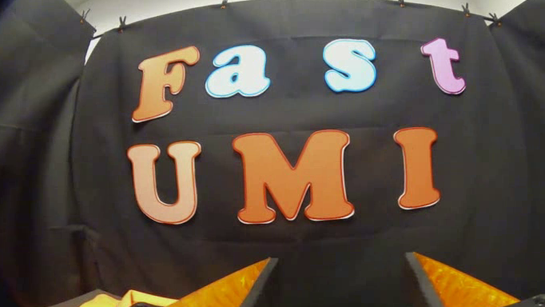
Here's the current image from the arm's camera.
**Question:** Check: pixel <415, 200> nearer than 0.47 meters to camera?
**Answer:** No.

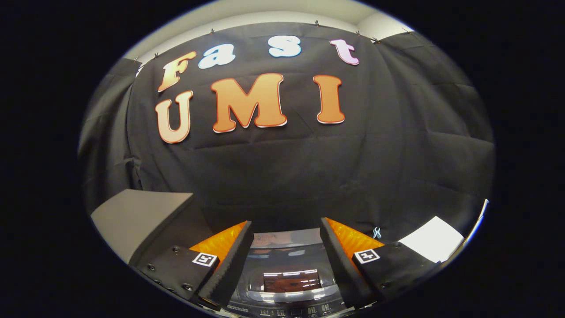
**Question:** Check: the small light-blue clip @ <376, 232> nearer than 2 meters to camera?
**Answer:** Yes.

